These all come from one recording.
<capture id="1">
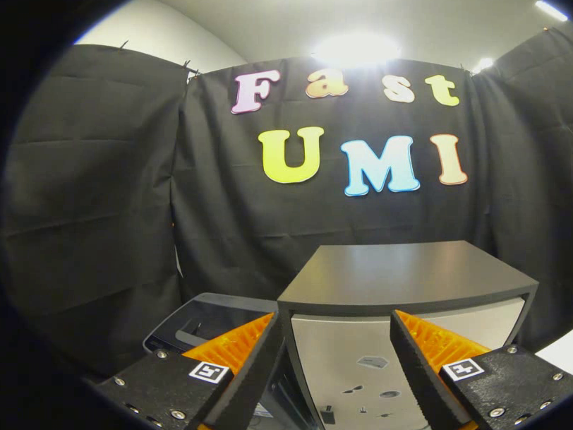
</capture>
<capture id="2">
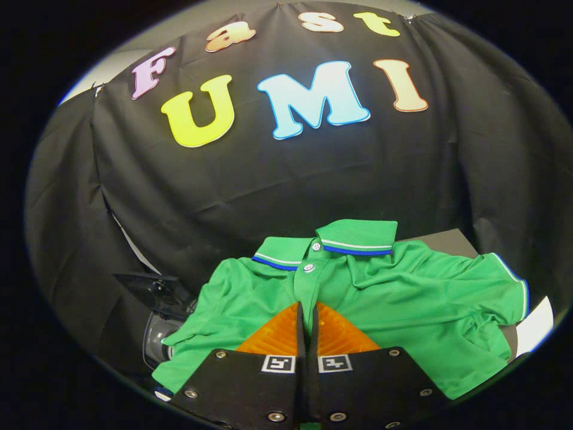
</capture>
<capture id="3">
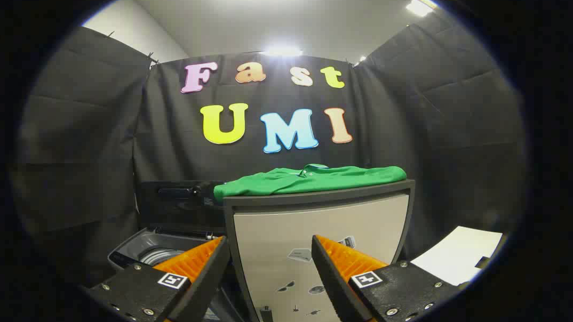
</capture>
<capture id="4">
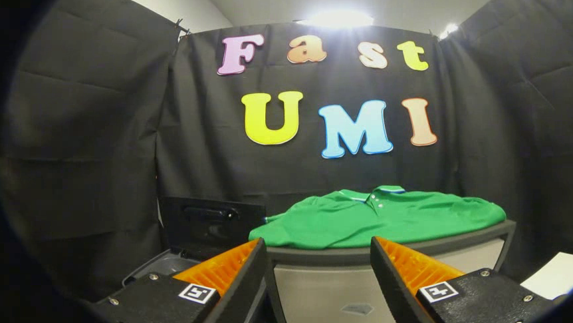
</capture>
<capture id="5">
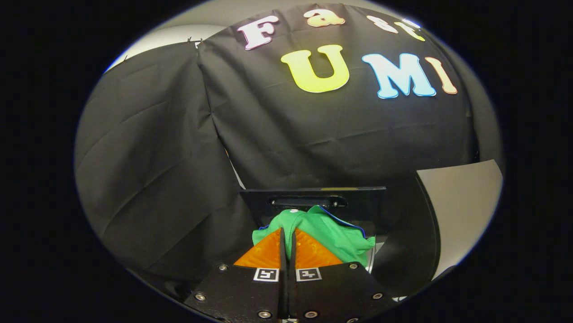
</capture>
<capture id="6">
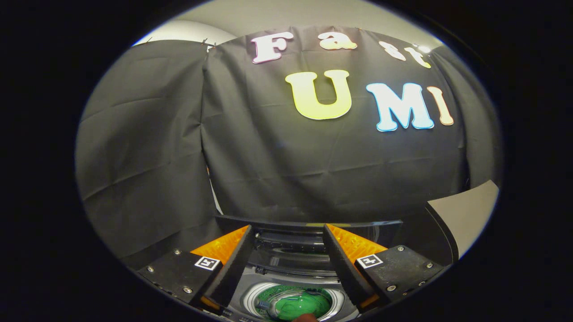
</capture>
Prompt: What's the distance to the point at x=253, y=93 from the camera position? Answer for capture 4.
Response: 105.9 cm.

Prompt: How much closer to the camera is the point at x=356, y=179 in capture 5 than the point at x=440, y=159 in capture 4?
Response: 18.3 cm.

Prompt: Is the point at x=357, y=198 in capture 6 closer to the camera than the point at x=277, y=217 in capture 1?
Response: Yep.

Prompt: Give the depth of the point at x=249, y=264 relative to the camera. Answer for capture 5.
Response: 7.3 cm.

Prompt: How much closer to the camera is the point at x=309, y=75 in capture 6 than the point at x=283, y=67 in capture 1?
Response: 45.4 cm.

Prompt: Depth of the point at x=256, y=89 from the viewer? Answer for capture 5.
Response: 63.5 cm.

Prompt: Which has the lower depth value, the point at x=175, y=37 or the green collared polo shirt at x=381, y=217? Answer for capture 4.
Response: The green collared polo shirt at x=381, y=217.

